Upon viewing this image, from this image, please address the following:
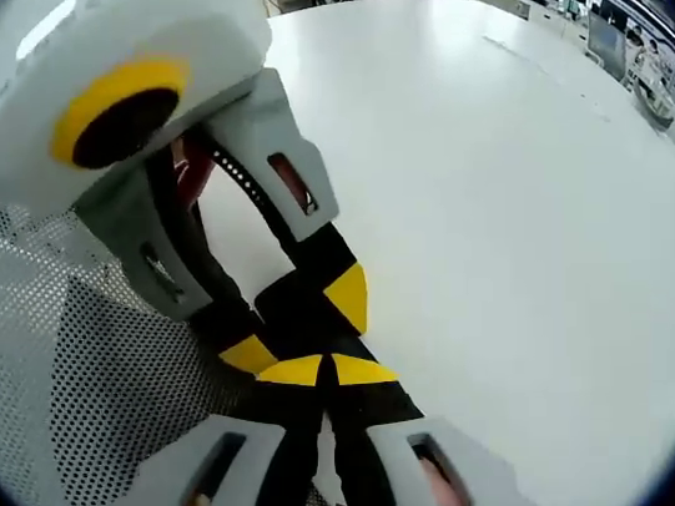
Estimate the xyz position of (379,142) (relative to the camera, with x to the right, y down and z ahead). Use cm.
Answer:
(4.0, -10.1, 22.6)

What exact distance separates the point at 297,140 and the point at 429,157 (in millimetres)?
156

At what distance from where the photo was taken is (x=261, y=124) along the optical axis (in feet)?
0.289

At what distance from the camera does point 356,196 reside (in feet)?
0.670

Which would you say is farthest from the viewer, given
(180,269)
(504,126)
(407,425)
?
(504,126)

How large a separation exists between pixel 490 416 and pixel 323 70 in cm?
41.9

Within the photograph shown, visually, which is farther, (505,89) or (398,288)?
(505,89)

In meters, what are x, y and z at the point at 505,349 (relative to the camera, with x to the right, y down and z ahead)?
(0.116, 0.068, 0.146)

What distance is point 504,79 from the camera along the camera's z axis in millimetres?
265

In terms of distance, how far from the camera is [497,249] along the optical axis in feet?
0.570

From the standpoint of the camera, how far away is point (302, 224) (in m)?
0.117

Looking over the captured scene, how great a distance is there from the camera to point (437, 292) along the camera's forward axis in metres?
0.168

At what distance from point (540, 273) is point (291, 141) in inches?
7.85

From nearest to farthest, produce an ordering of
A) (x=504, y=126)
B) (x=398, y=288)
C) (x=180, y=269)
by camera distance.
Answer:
(x=180, y=269) < (x=398, y=288) < (x=504, y=126)

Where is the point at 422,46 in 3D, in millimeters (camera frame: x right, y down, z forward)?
(147, -340, 322)

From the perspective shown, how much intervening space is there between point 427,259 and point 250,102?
0.147 meters

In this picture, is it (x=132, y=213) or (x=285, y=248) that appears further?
(x=285, y=248)

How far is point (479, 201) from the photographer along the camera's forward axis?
0.626 ft

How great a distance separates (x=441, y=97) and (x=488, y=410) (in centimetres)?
30.7

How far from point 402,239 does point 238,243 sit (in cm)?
12.8

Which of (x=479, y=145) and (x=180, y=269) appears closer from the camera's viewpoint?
(x=180, y=269)

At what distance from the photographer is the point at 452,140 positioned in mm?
219

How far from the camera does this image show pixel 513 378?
0.137 meters
